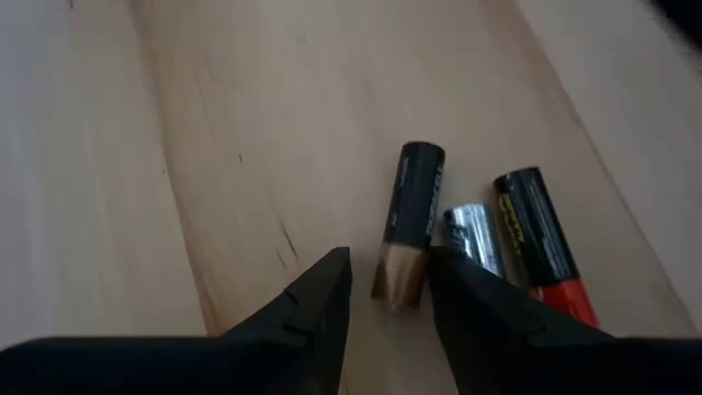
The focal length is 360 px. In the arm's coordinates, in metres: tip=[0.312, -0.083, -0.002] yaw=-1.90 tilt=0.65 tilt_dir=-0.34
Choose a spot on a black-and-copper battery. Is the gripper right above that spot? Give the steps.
Black-and-copper battery: pixel (409, 237)
Spot straight below the gripper: (386, 262)
Offset right in the picture ≈ 0.006 m
Offset up in the picture ≈ 0.005 m
Picture right, in the arm's axes = (cos(yaw), sin(yaw)) = (cos(-1.90), sin(-1.90)) = (-0.323, -0.946)
Picture up, in the arm's axes = (-sin(yaw), cos(yaw)) = (0.946, -0.323)
Move = offset right * picture right + offset up * picture up = 0.006 * (-0.323, -0.946) + 0.005 * (0.946, -0.323) = (0.003, -0.007) m
Target = tip + move = (0.312, -0.083) + (0.003, -0.007) = (0.315, -0.090) m
Distance to move = sqrt(0.003^2 + (-0.007)^2) = 0.008 m
Lined up (within 0.02 m)? 0.008 < 0.02, so yes
